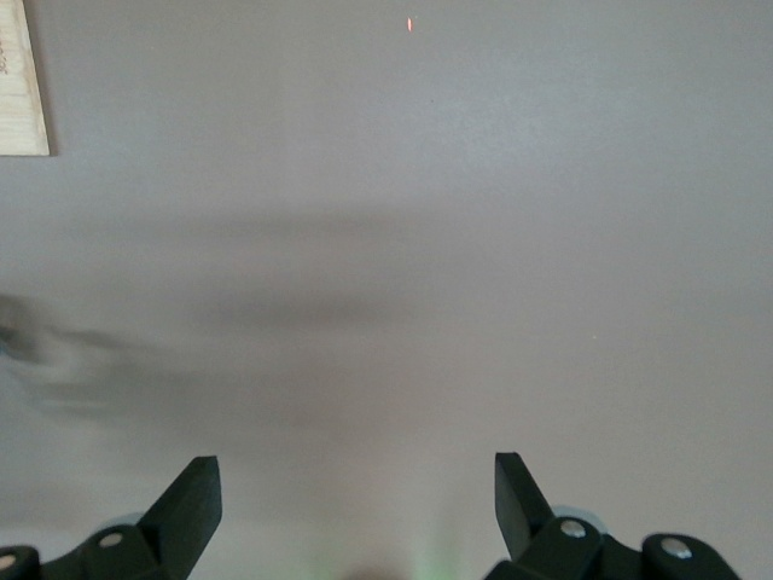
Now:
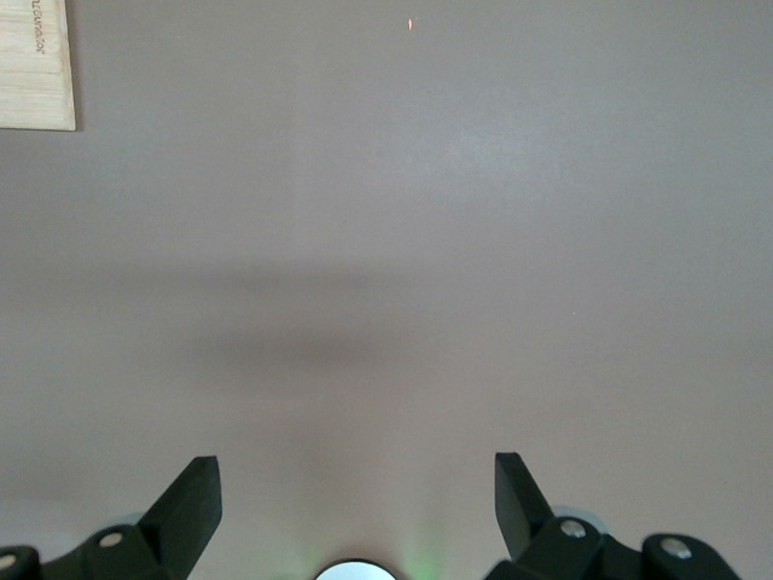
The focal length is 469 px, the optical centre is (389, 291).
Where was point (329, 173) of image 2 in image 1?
[324, 194]
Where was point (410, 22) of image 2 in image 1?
[409, 21]
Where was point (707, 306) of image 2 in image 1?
[740, 326]
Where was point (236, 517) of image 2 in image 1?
[245, 543]
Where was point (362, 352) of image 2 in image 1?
[367, 380]
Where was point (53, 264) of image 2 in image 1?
[40, 297]
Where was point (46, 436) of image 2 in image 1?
[48, 468]
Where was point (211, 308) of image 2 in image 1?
[207, 339]
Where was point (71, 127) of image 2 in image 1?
[45, 152]
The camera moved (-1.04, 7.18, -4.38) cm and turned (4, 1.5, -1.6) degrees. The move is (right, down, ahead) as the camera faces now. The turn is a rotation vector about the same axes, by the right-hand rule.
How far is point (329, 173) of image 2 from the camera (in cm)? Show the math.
Same point in image 1: (324, 194)
Lens distortion: small
Corrected for the turn = (324, 194) rotated by (-4, -1.5, 1.6) degrees = (315, 225)
Disparity in y = 225 - 173 = 52 px
Pixels from centre = 225 - 291 = -66 px
Depth = (focal length · move down - pixels from centre · move ahead) / disparity = (469 · 7.18 - (-66) · (-4.38)) / 52 = (3367.42 - 289.08) / 52 = 3078.34 / 52 = 59.2 cm
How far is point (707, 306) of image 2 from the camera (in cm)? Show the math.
Same point in image 1: (740, 326)
Lens distortion: small
Corrected for the turn = (740, 326) rotated by (-4, -1.5, 1.6) degrees = (722, 368)
Disparity in y = 368 - 306 = 62 px
Pixels from centre = 368 - 291 = 77 px
Depth = (focal length · move down - pixels from centre · move ahead) / disparity = (469 · 7.18 - 77 · (-4.38)) / 62 = (3367.42 - (-337.26)) / 62 = 3704.68 / 62 = 59.8 cm
